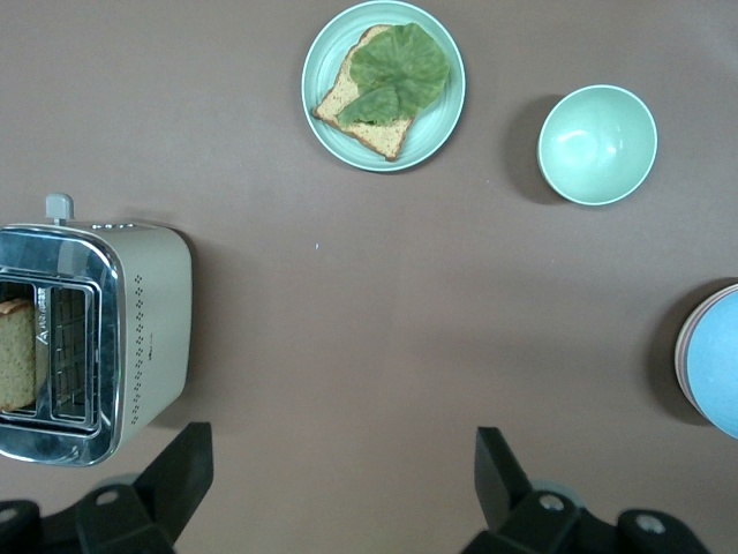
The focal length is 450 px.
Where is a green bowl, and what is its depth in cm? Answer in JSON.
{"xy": [597, 135], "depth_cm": 54.9}
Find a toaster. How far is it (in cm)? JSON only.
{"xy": [108, 285], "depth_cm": 43.3}
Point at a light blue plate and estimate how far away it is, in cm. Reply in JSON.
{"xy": [339, 35], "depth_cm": 55.0}
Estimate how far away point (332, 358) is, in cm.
61.8
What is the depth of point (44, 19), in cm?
57.0
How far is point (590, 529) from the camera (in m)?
0.10
